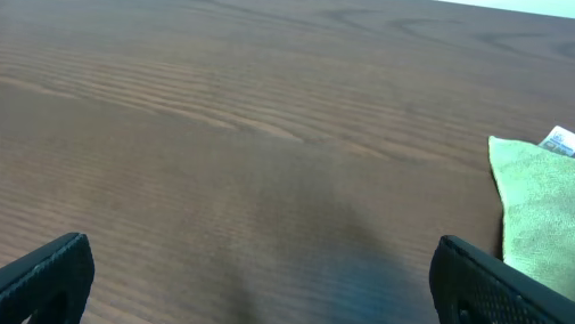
The forward distance from the fingertips along the tool axis to the cloth at (x=558, y=189) is 0.151 m.
The gap between the jaw tips and the white tag is about 0.354 m.
Measured left/right from the fingertips, the cloth at (x=558, y=189) sits 0.222 m to the right.
